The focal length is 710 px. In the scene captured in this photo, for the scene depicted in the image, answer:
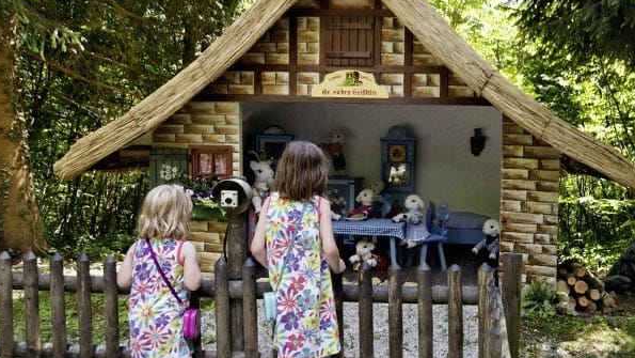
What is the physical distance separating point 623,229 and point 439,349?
26.2ft

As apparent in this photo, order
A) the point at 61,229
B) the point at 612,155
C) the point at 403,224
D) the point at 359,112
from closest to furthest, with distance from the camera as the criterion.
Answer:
1. the point at 612,155
2. the point at 403,224
3. the point at 359,112
4. the point at 61,229

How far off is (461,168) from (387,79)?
3531mm

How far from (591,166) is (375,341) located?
257cm

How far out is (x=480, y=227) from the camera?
10.1 meters

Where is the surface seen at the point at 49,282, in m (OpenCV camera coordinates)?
(-1.73, 0.67, 4.59)

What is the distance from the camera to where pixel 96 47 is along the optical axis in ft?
34.0

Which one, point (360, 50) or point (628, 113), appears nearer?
point (360, 50)

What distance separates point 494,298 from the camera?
370 cm

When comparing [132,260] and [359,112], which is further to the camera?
[359,112]

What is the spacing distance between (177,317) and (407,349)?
2757mm

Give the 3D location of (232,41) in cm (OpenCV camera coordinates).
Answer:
(-84, -136, 704)

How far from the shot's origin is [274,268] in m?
3.93

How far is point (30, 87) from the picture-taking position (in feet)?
39.5

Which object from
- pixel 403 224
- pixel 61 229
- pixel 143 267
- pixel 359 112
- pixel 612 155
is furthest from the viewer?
pixel 61 229

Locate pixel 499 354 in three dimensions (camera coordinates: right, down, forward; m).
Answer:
(0.83, 0.80, 3.24)

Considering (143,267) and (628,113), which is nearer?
(143,267)

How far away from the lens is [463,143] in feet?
34.8

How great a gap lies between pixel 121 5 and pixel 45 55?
1597mm

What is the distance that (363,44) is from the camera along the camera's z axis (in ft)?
24.7

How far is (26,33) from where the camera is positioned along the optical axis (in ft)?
25.5

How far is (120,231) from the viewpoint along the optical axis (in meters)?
14.0

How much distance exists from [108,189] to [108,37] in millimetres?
4400
